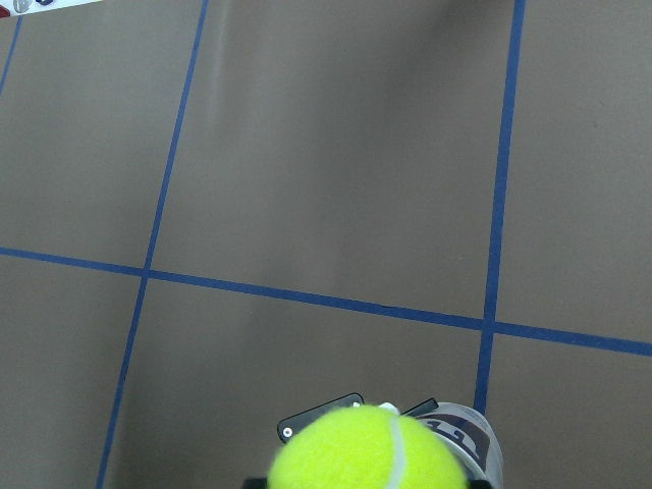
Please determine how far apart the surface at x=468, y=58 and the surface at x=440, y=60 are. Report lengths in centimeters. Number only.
2.7
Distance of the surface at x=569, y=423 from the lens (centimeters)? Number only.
37.6
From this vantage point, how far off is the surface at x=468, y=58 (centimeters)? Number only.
47.0
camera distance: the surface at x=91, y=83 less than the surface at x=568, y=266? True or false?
False.
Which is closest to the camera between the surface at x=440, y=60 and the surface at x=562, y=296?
surface at x=562, y=296
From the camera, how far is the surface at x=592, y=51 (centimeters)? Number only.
42.5
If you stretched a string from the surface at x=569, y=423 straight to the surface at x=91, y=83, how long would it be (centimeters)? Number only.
73.3
